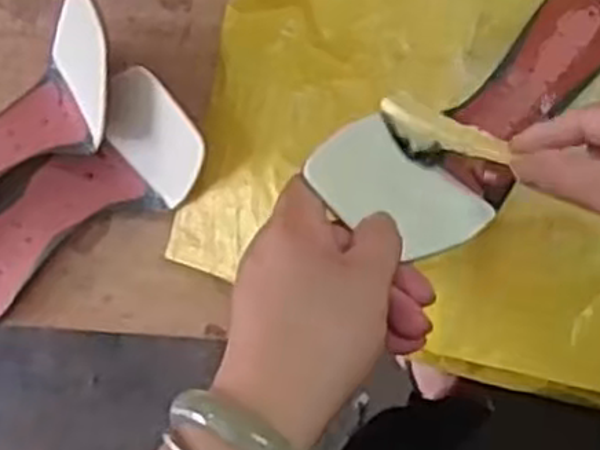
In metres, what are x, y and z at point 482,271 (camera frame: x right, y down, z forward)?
(0.105, 0.027, 0.531)

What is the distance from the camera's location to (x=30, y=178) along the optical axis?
0.624m

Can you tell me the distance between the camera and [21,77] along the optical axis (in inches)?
25.30

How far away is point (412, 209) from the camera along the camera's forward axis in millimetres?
477

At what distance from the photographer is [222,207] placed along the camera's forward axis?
0.576 meters

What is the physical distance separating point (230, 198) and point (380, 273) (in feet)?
0.644

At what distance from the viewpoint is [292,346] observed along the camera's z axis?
36.9 cm

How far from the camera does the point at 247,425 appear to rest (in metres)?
0.363

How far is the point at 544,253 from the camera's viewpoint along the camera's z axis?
0.519 metres

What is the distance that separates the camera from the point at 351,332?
37.6 cm

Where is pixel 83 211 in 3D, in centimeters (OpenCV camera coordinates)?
(-13.3, -1.1, 62.6)

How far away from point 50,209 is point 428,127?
269 mm

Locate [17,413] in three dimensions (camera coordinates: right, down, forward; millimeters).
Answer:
(-416, 279, 1552)

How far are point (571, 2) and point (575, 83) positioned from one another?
0.051 m

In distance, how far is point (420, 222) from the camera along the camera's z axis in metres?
0.476

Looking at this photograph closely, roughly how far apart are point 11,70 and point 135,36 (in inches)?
3.35

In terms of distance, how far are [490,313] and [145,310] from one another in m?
0.226

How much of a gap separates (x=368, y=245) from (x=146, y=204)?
0.239m
